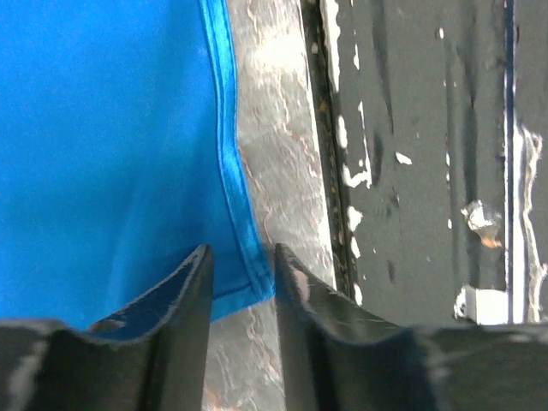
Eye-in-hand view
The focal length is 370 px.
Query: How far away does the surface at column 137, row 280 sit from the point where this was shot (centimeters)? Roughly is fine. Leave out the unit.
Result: 15
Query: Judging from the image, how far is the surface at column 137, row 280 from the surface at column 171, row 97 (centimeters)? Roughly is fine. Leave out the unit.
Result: 8
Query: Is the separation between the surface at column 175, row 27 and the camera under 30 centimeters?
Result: yes
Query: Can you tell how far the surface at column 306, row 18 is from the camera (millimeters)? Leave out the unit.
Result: 133
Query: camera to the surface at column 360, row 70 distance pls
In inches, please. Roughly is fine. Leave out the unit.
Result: 5
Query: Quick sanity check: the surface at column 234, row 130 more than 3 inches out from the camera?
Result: yes
